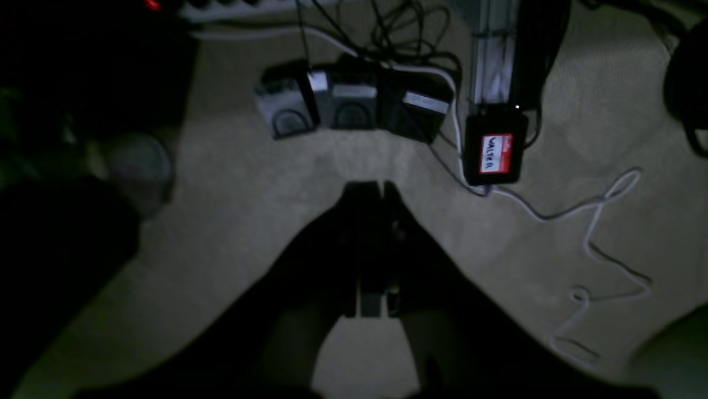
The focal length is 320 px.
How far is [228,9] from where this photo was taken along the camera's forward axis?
1.727 feet

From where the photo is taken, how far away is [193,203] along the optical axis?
2.622ft

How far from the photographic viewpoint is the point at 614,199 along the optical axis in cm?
73.6

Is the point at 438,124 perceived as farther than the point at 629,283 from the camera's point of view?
No

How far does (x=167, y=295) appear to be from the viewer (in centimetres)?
97.4

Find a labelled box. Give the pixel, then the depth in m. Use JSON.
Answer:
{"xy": [495, 151], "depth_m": 0.577}

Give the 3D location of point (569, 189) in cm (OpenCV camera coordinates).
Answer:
(51.6, -2.3, 73.6)

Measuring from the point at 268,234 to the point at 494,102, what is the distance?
606 mm

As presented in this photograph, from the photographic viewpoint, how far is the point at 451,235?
31.83 inches

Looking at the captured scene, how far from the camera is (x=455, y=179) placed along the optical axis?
71.8 centimetres

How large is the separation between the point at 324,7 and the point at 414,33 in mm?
167

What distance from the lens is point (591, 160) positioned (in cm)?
69.6

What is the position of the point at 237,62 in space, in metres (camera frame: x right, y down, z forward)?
(-0.226, -0.266, 0.627)

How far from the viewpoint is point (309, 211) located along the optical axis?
787 mm

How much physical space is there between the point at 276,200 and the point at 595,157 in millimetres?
744

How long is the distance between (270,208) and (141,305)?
1.939ft
